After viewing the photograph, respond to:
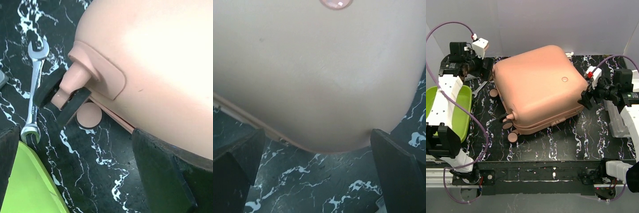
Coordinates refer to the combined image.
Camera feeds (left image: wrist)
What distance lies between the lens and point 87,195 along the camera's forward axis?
388 mm

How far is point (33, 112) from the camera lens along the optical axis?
0.388 metres

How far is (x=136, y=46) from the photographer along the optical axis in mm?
173

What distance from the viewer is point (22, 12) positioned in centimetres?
39.9

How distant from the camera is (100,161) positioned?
0.393 meters

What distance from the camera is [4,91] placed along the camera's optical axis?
1.276 feet

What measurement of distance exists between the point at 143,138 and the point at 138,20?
0.350ft

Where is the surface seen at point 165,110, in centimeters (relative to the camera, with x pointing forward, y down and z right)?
(17.6, 0.4, 5.0)

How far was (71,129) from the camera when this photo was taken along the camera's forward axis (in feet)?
1.289

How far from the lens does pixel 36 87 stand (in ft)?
1.285

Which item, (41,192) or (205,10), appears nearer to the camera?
(205,10)

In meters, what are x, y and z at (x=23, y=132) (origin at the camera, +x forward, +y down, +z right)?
(0.380, 0.053, -0.173)

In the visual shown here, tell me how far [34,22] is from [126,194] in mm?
410

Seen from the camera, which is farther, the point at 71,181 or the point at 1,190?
the point at 71,181

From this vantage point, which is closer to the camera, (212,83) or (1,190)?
(1,190)

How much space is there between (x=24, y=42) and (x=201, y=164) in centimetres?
41.4

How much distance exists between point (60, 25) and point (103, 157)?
292 mm
